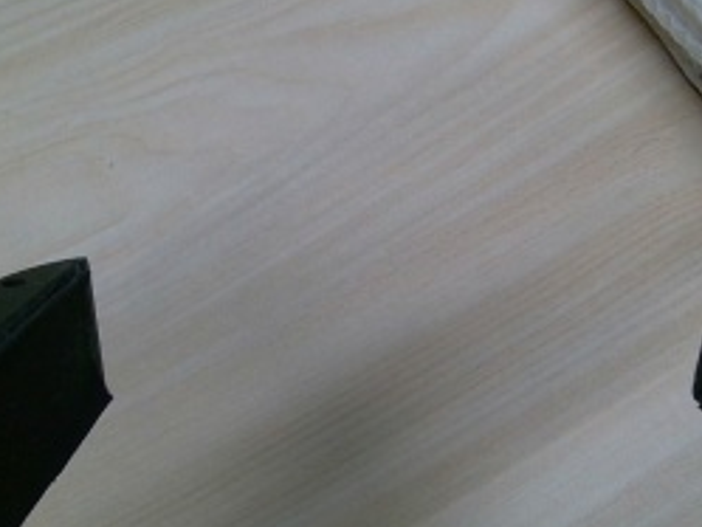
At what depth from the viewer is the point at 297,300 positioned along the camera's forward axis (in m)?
0.16

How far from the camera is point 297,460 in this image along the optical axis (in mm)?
149

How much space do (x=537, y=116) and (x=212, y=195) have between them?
0.310ft

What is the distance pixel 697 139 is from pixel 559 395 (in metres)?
0.09

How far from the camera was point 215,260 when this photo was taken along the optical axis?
163mm

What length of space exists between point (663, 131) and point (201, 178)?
0.13 meters

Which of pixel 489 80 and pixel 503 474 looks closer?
pixel 503 474

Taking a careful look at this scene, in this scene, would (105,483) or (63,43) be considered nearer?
(105,483)

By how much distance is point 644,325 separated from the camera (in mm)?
160

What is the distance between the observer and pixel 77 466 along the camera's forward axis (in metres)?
0.15

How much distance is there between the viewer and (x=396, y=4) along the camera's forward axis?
0.609 ft

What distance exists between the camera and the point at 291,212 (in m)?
0.17

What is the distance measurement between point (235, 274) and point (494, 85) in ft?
0.30

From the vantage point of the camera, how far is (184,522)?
14.5 cm

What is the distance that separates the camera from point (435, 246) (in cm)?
16.5

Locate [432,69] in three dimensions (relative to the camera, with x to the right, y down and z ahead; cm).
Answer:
(2.4, -5.7, 18.0)

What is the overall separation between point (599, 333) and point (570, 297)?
12mm

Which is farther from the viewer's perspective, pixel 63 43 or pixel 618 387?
pixel 63 43

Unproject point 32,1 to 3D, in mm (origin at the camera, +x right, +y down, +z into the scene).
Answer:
(-94, -78, 183)

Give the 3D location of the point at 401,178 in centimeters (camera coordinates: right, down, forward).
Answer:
(1.4, -2.3, 17.0)

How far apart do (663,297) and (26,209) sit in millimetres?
173
